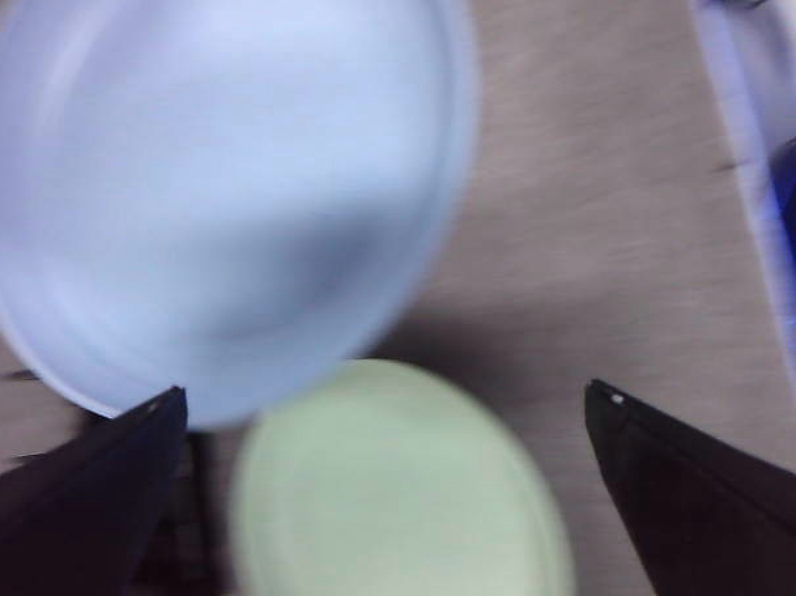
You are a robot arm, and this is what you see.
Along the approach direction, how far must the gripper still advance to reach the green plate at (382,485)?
approximately 170 mm
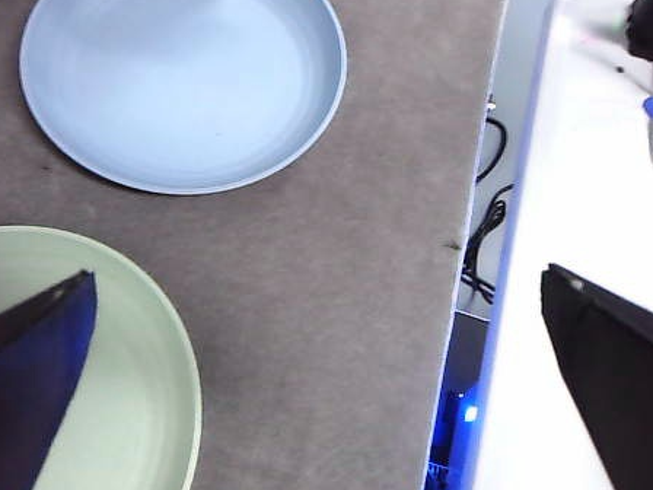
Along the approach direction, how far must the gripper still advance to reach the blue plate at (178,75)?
approximately 309 mm
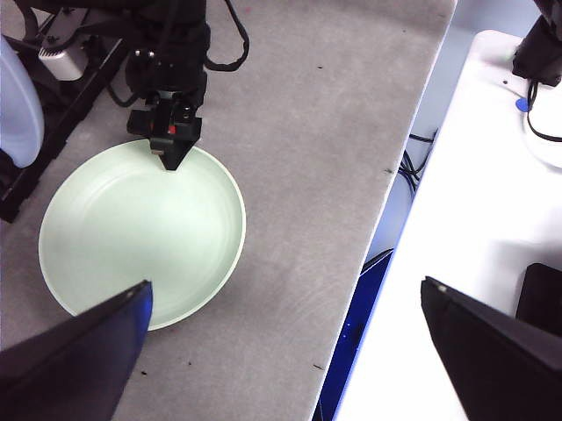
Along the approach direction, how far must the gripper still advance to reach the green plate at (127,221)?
approximately 273 mm
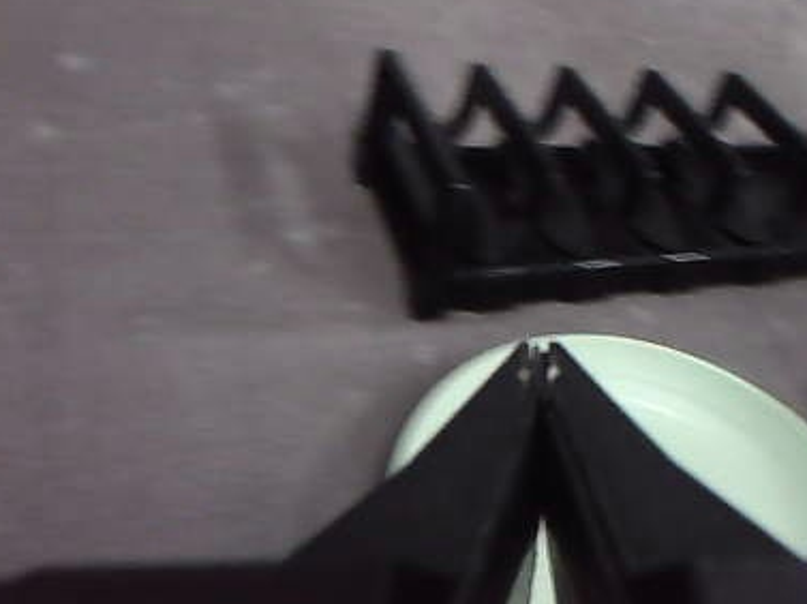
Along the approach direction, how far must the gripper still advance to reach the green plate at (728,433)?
approximately 244 mm
